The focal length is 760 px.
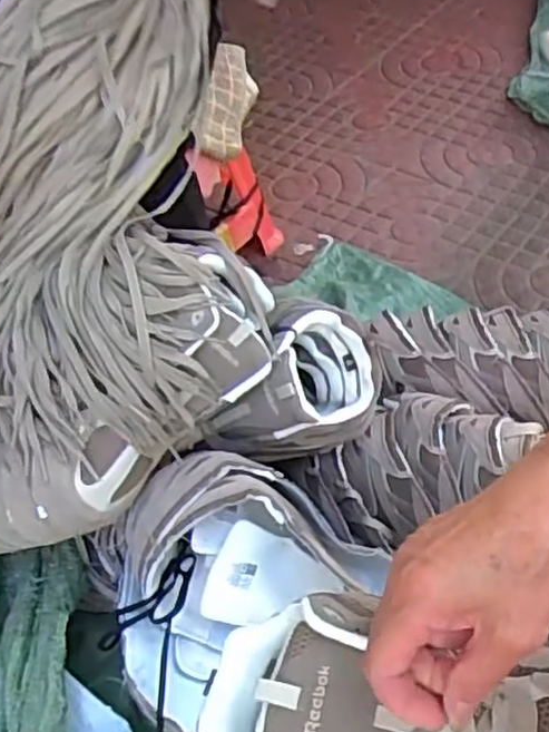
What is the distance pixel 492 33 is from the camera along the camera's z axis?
5.223ft

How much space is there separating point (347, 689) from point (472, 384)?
527 mm

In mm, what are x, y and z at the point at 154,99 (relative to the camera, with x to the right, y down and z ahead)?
(-96, -220, 678)

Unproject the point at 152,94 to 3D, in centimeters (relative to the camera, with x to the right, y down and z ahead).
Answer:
(-9.8, -22.4, 67.5)

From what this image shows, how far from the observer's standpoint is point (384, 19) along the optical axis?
168.1 centimetres

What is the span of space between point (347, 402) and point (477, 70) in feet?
3.479

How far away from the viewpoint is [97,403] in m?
0.600

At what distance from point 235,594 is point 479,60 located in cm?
129.4

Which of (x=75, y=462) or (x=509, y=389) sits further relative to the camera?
(x=509, y=389)

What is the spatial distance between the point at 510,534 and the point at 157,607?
41.4 centimetres

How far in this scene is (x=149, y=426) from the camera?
2.004 feet

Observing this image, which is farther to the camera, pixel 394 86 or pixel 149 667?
pixel 394 86

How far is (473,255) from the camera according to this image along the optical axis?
1170mm

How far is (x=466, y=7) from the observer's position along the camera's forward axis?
1691 mm

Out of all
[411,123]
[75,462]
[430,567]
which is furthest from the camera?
[411,123]

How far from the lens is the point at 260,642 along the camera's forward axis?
437 millimetres

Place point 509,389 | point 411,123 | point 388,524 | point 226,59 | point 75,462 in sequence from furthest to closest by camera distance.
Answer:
point 411,123 > point 226,59 > point 509,389 > point 388,524 > point 75,462

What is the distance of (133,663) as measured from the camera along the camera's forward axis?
0.623 m

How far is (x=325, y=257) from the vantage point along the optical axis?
1178 millimetres

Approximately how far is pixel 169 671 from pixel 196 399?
0.236 m

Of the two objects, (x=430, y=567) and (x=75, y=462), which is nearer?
(x=430, y=567)

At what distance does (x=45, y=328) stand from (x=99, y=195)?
123mm

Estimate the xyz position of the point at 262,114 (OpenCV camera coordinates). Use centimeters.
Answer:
(-1.4, -46.1, 147.0)
